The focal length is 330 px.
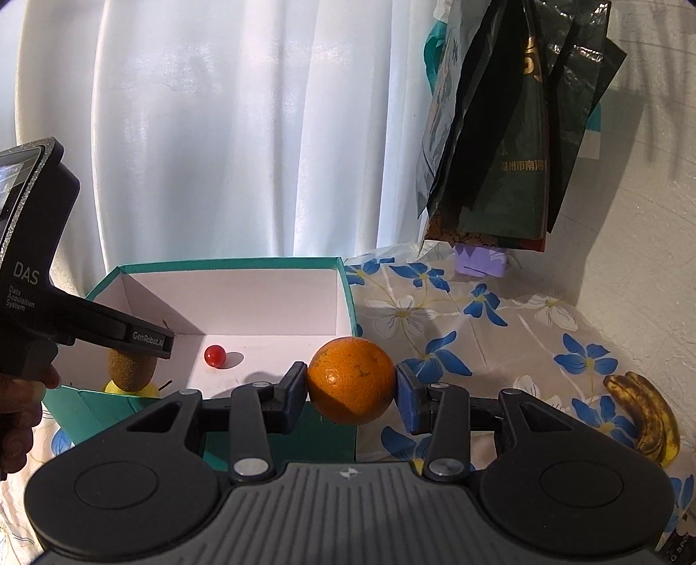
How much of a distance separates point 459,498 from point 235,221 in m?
0.542

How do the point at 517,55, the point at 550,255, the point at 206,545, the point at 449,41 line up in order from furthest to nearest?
the point at 550,255 > the point at 449,41 > the point at 517,55 > the point at 206,545

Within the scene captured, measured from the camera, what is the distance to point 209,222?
0.510 meters

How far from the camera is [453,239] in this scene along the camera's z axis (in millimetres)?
446

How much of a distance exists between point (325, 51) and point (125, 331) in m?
0.478

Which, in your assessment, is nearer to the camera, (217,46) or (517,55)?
(517,55)

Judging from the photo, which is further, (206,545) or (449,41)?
(449,41)

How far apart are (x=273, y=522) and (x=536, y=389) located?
0.381 meters

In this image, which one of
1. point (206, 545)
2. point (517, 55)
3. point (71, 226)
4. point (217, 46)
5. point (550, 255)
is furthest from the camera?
point (550, 255)

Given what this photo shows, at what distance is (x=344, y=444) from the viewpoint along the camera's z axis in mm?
214

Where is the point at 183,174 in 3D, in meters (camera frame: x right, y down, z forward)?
(-0.256, -0.169, 0.451)

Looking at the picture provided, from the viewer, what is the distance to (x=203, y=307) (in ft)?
1.258

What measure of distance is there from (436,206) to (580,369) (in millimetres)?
288

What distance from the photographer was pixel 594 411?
287 millimetres

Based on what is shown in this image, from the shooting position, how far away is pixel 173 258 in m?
0.510

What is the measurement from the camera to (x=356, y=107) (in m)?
0.472

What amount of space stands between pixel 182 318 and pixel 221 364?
0.303ft

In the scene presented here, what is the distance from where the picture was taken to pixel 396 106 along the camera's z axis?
0.488m

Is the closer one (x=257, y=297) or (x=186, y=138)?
(x=257, y=297)

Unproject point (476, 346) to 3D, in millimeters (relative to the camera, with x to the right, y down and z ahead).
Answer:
(164, 81, 395)

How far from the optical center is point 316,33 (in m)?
0.402

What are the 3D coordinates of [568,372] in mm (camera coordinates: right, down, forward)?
(284, 114, 347)

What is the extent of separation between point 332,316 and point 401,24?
0.474 m
